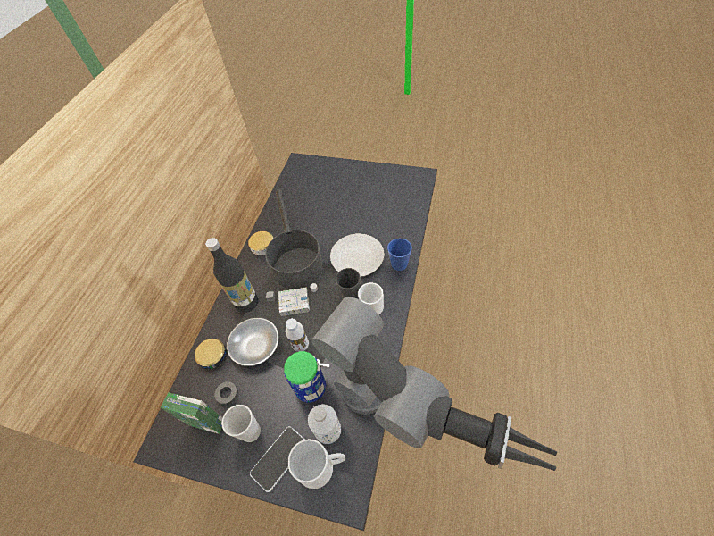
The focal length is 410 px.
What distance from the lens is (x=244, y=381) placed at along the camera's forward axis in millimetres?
1134

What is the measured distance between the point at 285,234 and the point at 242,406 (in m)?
0.56

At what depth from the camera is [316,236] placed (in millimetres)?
1418

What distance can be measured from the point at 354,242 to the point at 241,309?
42.9cm

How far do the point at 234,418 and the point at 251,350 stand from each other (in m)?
0.22

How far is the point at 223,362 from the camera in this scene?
1.16 metres

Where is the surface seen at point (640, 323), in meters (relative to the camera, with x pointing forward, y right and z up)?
(1.923, 1.342, -0.264)

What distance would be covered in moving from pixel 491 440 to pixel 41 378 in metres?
1.00

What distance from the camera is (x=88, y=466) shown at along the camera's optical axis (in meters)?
1.74

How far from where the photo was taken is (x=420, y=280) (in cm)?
215.1

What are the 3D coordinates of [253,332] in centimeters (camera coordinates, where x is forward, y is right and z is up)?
(121.0, -31.0, -19.3)

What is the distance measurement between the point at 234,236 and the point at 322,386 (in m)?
0.89

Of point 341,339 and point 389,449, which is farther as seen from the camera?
point 389,449

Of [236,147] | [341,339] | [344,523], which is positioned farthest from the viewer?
[236,147]

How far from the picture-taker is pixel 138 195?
3.773ft

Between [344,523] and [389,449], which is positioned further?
[389,449]

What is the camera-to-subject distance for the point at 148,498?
1.65 meters

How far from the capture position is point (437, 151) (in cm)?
273.3

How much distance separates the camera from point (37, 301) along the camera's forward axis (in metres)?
0.91

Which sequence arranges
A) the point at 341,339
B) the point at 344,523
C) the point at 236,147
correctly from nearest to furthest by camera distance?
1. the point at 341,339
2. the point at 344,523
3. the point at 236,147

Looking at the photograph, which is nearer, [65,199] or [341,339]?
[341,339]

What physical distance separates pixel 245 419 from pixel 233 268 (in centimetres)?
39.6

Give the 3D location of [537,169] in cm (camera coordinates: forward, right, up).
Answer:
(256.6, 114.2, 62.3)
